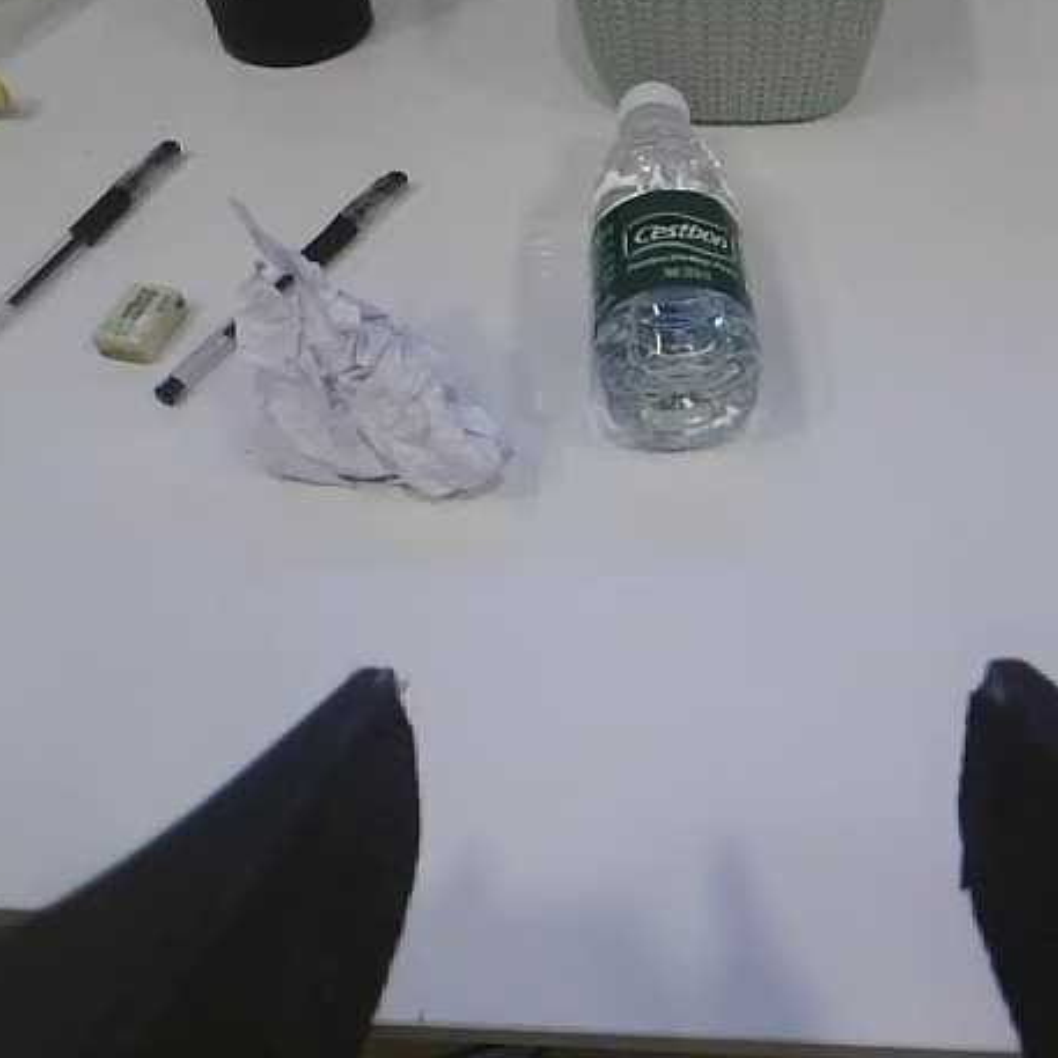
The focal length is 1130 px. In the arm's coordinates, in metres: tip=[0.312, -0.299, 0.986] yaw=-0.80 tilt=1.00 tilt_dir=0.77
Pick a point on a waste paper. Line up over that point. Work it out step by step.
Waste paper: pixel (355, 387)
Where the gripper would land: (679, 1000)
Error right in the picture ≈ -0.107 m
Error up in the picture ≈ 0.188 m
Picture right, in the arm's axes = (cos(yaw), sin(yaw)) = (cos(-0.80), sin(-0.80)) = (0.697, -0.717)
Picture up, in the arm's axes = (-sin(yaw), cos(yaw)) = (0.717, 0.697)
Move = error right · picture right + error up · picture up = -0.107 · (0.697, -0.717) + 0.188 · (0.717, 0.697) = (0.060, 0.208) m
Target = tip + move = (0.312, -0.299) + (0.060, 0.208) = (0.372, -0.091) m
Distance to move = √(0.060² + 0.208²) = 0.216 m
Lined up to begin with (within 0.02 m)? 0.216 ≥ 0.02, so no
